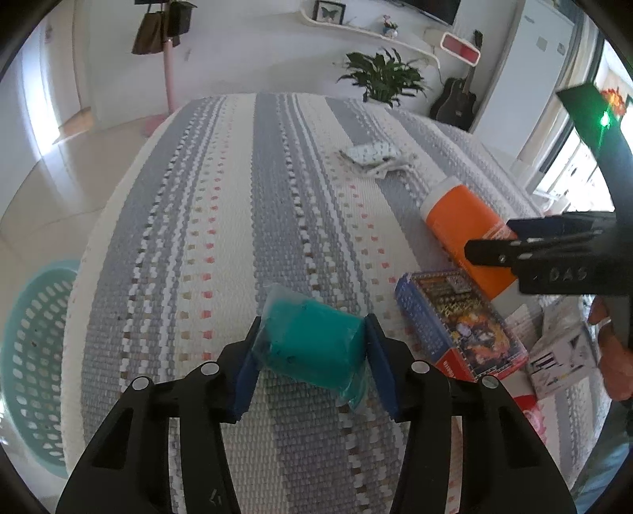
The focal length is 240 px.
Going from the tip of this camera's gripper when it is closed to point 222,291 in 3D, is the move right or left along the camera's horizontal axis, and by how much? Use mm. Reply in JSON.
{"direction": "left", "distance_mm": 57}

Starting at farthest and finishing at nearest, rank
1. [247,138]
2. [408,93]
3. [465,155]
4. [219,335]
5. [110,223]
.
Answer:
1. [408,93]
2. [465,155]
3. [247,138]
4. [110,223]
5. [219,335]

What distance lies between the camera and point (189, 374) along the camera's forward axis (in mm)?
67

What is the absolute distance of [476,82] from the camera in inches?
48.27

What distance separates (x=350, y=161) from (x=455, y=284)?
0.166 metres

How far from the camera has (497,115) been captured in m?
1.233

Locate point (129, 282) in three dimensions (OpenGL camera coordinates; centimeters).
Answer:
(-12.6, -1.4, -12.8)

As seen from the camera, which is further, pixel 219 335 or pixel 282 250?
pixel 282 250

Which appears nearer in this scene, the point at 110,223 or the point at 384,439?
the point at 384,439

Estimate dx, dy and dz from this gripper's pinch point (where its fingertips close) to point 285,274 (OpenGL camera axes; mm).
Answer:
(-19, 27, -23)

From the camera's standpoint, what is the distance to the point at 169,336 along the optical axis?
0.116 m

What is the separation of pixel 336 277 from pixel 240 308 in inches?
2.53

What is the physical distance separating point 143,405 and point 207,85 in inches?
65.14

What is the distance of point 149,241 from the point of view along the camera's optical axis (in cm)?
14.9

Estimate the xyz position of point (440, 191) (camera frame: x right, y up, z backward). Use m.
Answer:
(0.099, 0.056, -0.172)

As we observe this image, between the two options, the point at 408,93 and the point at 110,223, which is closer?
the point at 110,223

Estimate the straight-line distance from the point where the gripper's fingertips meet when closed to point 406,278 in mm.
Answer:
64

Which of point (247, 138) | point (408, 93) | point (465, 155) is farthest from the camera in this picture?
point (408, 93)

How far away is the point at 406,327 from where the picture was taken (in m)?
0.145

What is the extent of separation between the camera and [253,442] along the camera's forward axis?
0.093 m

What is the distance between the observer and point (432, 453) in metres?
0.040

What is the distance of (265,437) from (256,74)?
1.644 metres

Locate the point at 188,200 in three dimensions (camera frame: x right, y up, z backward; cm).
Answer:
(-10.6, 5.1, -17.8)

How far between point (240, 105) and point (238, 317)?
32.7 cm

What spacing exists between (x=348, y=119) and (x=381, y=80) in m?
1.098

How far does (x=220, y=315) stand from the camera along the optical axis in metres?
0.131

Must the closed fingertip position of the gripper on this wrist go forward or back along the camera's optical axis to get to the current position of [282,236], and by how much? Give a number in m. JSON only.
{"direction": "forward", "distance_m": 0.041}
